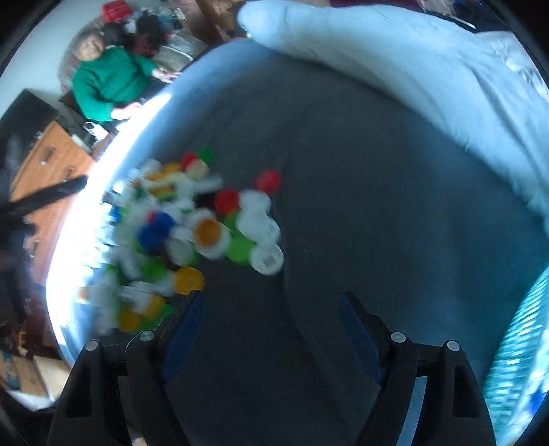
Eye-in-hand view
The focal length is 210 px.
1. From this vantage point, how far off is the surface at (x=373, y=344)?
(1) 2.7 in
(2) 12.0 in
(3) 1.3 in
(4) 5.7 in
(1)
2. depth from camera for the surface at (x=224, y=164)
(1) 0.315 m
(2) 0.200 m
(1)
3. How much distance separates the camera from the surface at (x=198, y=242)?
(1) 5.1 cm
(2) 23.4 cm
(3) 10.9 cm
(2)
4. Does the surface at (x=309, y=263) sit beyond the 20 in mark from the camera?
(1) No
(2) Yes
(1)
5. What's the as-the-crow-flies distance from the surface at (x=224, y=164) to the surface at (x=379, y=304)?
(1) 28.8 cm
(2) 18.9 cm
(1)
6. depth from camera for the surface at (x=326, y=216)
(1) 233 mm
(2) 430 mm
(1)
